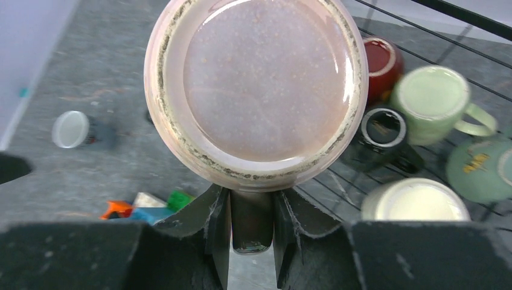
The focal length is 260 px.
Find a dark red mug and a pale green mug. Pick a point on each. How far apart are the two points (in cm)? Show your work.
Dark red mug: pixel (384, 57), depth ≈ 34.8 cm
Pale green mug: pixel (431, 96), depth ≈ 31.5 cm
Difference across the image ≈ 7.1 cm
Depth difference = 34.8 - 31.5 = 3.3 cm
Total distance = sqrt(difference across the image^2 + depth difference^2) = sqrt(7.1^2 + 3.3^2) = 7.8 cm
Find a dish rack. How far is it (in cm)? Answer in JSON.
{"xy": [347, 184], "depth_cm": 41.9}
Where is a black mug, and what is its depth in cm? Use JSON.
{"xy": [379, 148], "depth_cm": 30.2}
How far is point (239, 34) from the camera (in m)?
0.091
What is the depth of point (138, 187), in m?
0.506
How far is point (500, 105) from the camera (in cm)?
40.2
